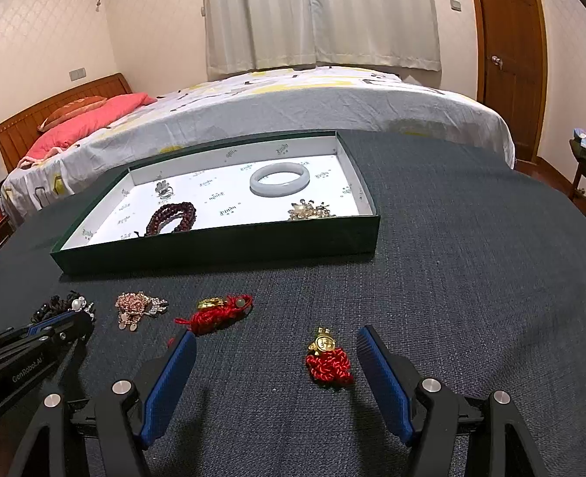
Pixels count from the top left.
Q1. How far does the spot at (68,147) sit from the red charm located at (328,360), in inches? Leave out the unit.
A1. 53.3

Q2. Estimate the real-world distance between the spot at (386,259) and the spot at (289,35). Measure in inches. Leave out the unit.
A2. 73.2

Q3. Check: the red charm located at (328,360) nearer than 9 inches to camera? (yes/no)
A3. Yes.

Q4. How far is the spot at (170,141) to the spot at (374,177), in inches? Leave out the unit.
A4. 20.4

